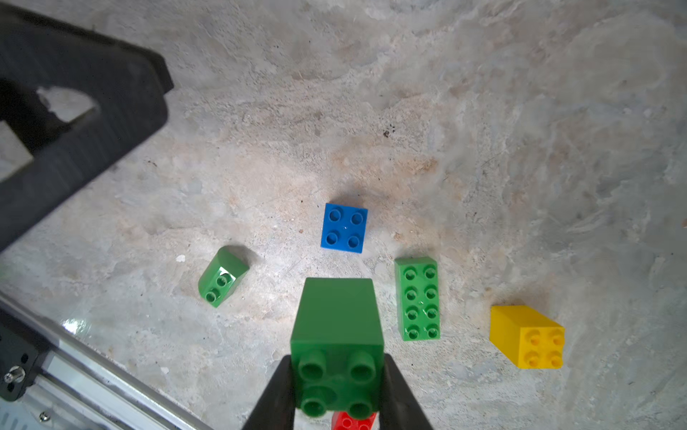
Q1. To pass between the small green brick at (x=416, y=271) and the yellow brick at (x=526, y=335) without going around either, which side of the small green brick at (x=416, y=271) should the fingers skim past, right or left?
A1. right

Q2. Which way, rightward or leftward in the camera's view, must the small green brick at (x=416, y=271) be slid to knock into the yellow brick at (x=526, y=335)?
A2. rightward

